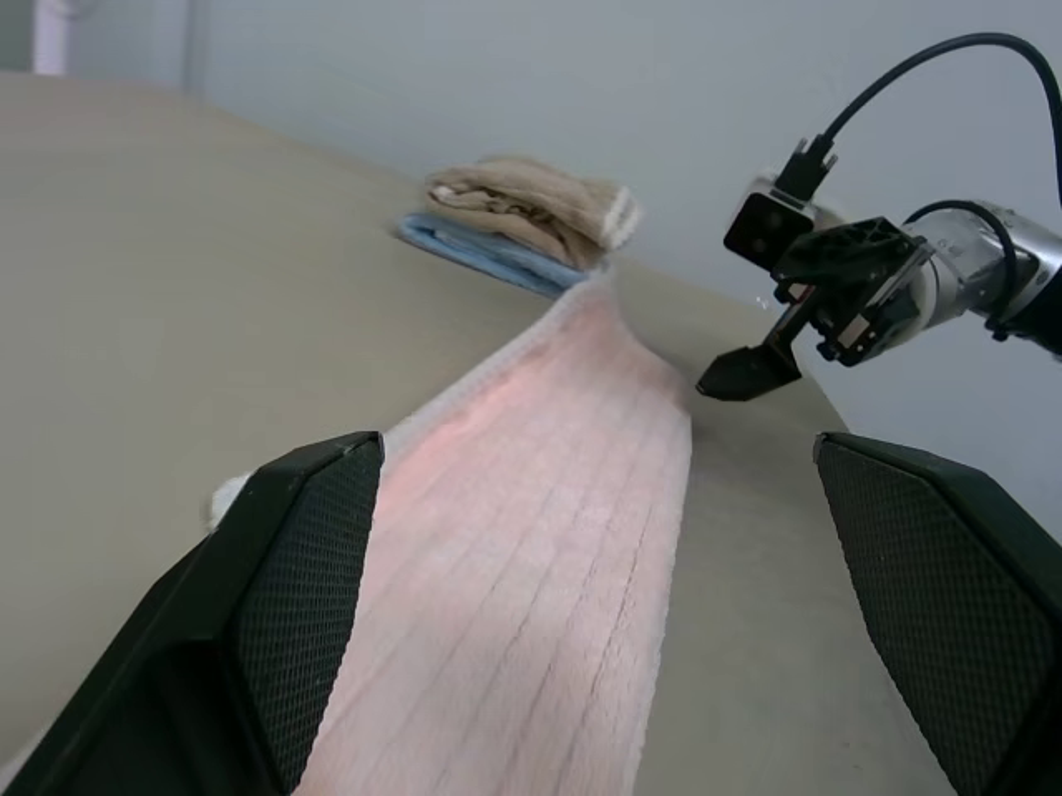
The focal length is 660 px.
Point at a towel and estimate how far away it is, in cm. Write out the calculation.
Position in the image: (573, 219)
Endpoints: (445, 169), (627, 238)
Apparent size = sqrt((627 - 445)**2 + (238 - 169)**2) = 195 px
Physical size ~ 14.1 cm
Distance from the camera = focal length * physical size / apparent size = 660 * 14.1 / 195 = 47.7 cm
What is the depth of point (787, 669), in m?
0.208
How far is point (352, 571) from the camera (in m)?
0.090
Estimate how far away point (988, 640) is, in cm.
6.5
